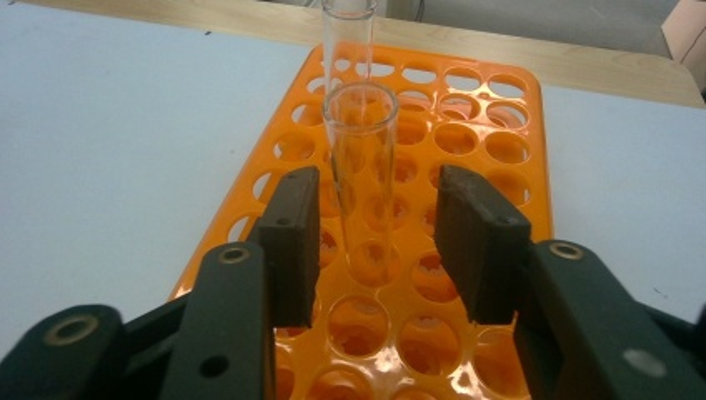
Query: I'd like the distance from the camera to point <452, 302>. (in inches)
Result: 4.6 inches.
Query: What depth does the camera see point <24, 310> at? (in inches)
Result: 6.5 inches.
Query: Could you tell me how far apart point <122, 262> and point <427, 299> really are? (in inches)
Result: 5.9 inches.
Query: Can you tell how far point <122, 262> is from the camera? (in inches)
Result: 7.0 inches.
Query: In terms of distance to the camera, which is greater: point <453, 379> or point <257, 265>?
Result: Point <453, 379>.
Query: How far off is point <427, 299> from whoever took this picture? (in inches)
Result: 4.7 inches.
